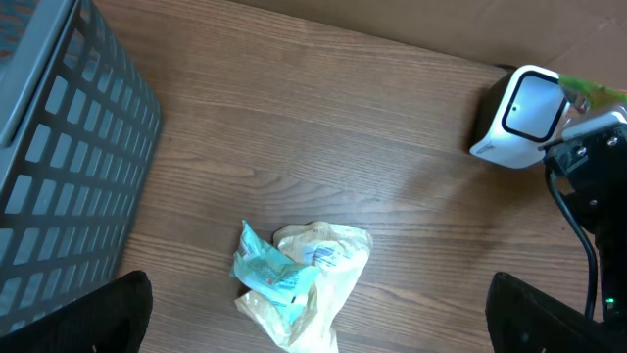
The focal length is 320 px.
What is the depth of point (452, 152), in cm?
48.7
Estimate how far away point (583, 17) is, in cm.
39.3
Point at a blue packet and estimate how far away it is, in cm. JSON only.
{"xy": [281, 278], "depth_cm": 37.1}
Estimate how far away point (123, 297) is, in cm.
8.1
